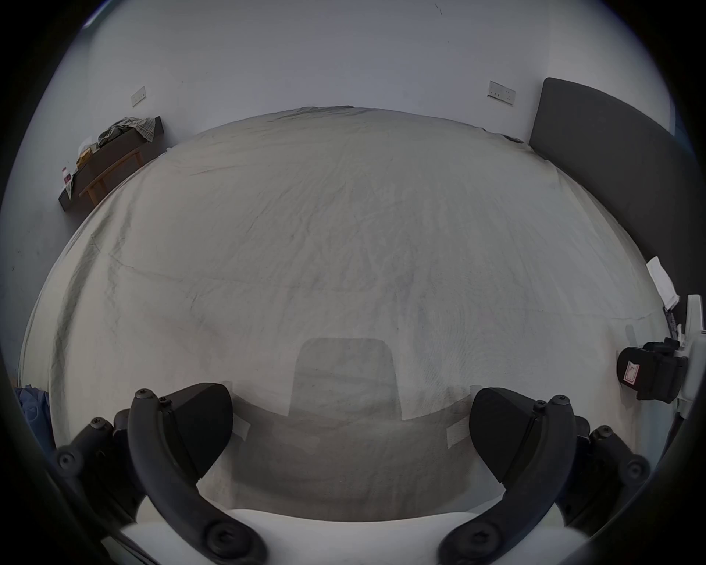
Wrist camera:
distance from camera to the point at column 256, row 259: 0.13 m
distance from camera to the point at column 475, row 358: 0.09 m
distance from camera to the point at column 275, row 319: 0.11 m
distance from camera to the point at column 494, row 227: 0.16 m
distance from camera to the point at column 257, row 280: 0.12 m
